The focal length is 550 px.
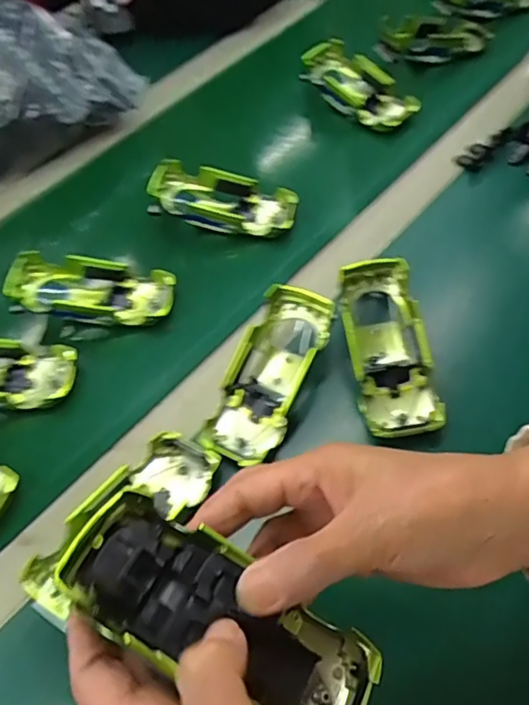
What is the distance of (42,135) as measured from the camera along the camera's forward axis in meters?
0.594

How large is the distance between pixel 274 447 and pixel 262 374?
6.5cm

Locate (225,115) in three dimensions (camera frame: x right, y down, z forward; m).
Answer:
(-0.056, -0.343, 0.797)

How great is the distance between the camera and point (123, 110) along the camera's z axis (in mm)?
617

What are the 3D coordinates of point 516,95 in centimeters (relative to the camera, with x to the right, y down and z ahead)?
(27.9, -28.5, 60.9)

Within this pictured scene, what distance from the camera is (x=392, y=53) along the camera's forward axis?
2.074 feet

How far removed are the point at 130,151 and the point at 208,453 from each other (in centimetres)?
44.6

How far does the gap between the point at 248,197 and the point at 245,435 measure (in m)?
0.252

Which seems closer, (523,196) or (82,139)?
(523,196)

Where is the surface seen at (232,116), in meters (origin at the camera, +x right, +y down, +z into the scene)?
(-0.046, -0.342, 0.799)

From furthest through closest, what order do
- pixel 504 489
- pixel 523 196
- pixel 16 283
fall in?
pixel 523 196, pixel 16 283, pixel 504 489

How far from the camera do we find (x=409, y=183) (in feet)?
1.753

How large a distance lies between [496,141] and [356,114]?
0.504ft

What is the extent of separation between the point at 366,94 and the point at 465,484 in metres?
0.515

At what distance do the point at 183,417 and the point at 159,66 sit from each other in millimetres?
578

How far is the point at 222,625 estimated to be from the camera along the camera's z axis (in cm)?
21.7

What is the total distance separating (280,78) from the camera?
0.794 meters

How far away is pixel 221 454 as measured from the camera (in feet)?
1.245

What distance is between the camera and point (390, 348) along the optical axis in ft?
1.377

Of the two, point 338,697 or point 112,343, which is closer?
point 338,697

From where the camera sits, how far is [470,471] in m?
0.228

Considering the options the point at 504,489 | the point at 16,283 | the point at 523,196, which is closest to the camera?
the point at 504,489
